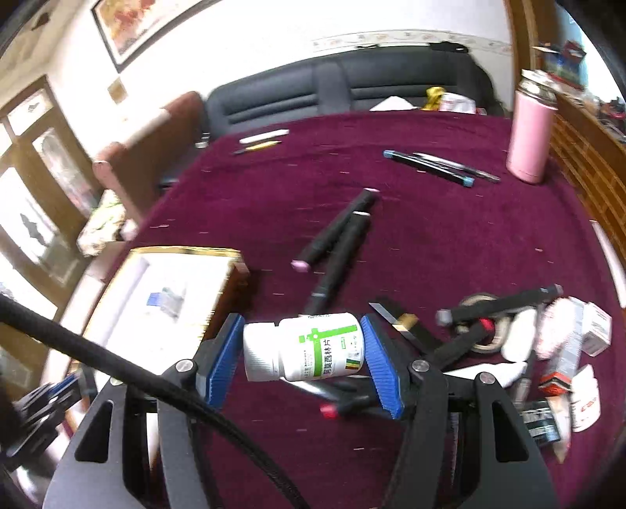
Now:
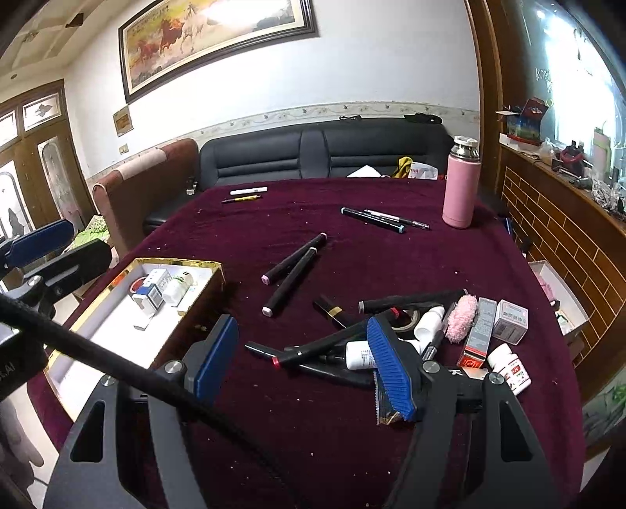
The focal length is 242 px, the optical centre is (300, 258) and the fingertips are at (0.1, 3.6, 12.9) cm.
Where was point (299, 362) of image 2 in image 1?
[364, 407]
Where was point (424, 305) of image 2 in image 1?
[514, 311]
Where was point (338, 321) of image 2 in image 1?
[416, 339]
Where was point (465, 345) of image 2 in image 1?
[553, 369]
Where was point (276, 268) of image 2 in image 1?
[312, 245]
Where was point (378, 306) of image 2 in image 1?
[465, 317]
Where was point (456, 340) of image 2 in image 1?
[544, 358]
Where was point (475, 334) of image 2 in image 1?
[566, 353]
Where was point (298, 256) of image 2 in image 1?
[339, 226]
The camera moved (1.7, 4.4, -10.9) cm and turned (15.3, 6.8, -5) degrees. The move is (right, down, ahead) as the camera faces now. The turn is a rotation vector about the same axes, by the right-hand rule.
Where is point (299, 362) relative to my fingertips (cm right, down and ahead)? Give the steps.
Same point in image 1: (364, 407)
Lens distortion: too large to triangulate
Depth ~ 23.1 cm
Right of the camera ~ -0.1 cm
Down from the camera ~ 10.7 cm
Offset = (right, down, depth) - fingertips = (-0.1, 10.7, 23.1) - (0.1, 3.6, 12.9) = (-0.2, 7.1, 10.2) cm
Between the fingers? no
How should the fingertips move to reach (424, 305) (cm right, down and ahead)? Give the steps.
Same point in image 1: (514, 311)
Lens distortion: too large to triangulate
Depth ~ 25.7 cm
Right of the camera ~ 14.7 cm
Down from the camera ~ 5.6 cm
Offset = (right, down, depth) - fingertips = (14.7, 5.6, 25.7) - (0.1, 3.6, 12.9) = (14.6, 2.0, 12.8) cm
Between the fingers? no
